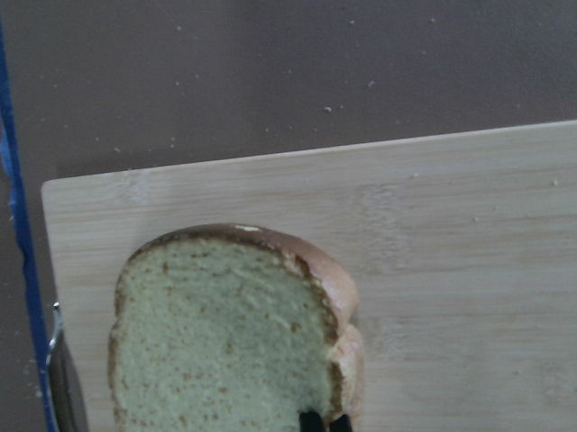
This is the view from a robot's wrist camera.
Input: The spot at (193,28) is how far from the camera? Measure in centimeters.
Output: Roughly 19.8 centimeters.
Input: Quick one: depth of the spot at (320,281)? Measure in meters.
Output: I'd say 0.142 meters.
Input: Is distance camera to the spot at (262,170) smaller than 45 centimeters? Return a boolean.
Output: True
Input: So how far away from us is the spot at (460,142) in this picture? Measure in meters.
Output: That's 0.167 meters.
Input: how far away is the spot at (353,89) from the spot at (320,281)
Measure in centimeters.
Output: 9.3 centimeters
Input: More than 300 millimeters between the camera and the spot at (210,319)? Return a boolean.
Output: False
